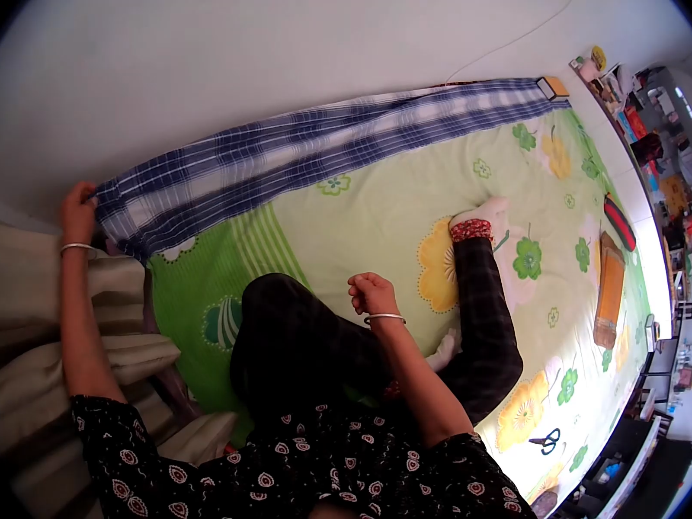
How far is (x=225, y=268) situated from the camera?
0.535 m

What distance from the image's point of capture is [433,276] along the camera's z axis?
634mm

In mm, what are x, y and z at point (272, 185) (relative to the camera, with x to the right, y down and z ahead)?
(-172, -171, 589)

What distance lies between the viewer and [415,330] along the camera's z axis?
1.958ft

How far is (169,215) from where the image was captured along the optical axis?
42.3cm

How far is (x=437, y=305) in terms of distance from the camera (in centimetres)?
61.9

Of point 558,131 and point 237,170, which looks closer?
point 237,170

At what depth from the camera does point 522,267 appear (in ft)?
2.265

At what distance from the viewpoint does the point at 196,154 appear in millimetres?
382

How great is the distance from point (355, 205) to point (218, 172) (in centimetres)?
31.5

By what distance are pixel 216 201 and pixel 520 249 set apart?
0.836 metres

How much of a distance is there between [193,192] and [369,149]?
0.447 m

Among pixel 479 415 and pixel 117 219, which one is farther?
pixel 479 415

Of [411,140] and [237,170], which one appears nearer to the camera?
[237,170]

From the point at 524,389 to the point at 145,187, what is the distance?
1.068 metres

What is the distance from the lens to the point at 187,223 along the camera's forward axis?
47.5cm

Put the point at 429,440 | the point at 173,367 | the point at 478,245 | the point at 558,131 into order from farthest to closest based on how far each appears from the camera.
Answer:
the point at 558,131 → the point at 478,245 → the point at 173,367 → the point at 429,440

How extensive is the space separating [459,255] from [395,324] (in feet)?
1.090

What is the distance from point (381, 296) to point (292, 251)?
0.243 m

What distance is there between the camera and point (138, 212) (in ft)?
1.169

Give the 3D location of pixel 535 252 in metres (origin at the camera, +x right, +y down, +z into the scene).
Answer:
(0.613, -0.022, 0.710)

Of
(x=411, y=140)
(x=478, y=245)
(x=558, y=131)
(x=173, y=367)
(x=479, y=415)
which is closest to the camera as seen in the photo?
(x=479, y=415)

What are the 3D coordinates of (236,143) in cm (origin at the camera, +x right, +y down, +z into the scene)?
(-20.4, -21.5, 43.4)
